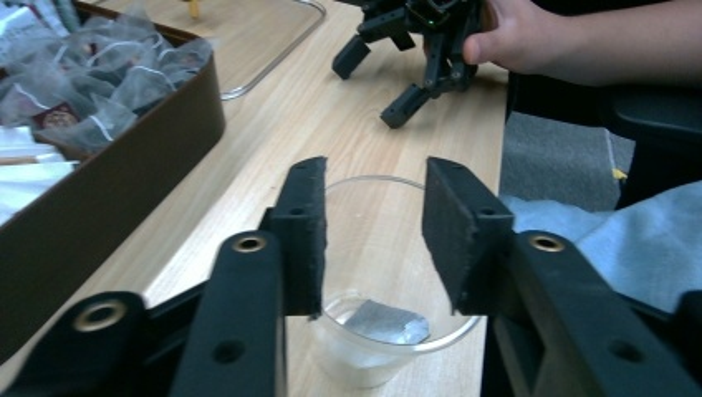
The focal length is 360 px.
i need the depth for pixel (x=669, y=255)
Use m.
I'd estimate 0.25 m.

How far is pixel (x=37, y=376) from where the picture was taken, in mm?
Depth: 48 mm.

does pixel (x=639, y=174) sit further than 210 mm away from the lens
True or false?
true

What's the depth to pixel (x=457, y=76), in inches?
Estimated at 11 in.

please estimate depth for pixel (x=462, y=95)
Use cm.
Close to 37 cm.

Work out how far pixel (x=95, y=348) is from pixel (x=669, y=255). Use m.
Straight line: 0.32 m.

